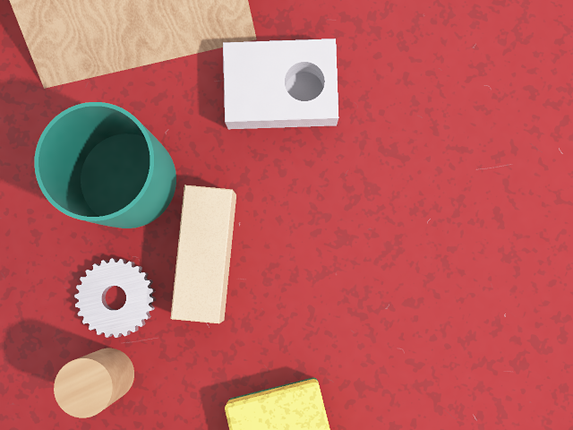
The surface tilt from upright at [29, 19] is 52°.
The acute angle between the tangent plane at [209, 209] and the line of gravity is 90°.
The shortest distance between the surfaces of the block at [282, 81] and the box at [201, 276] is 1.6 in.
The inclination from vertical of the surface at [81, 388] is 90°.
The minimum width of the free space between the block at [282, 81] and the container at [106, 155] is 1.5 in.
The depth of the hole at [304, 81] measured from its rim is 0.9 in.
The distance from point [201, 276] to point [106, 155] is 4.0 in.
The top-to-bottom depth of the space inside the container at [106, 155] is 3.0 in.
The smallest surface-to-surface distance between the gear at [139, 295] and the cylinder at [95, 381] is 0.3 in.
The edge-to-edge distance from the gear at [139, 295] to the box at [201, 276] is 0.6 in.
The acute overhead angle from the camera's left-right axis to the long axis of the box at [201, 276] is 85°.
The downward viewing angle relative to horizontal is 86°.
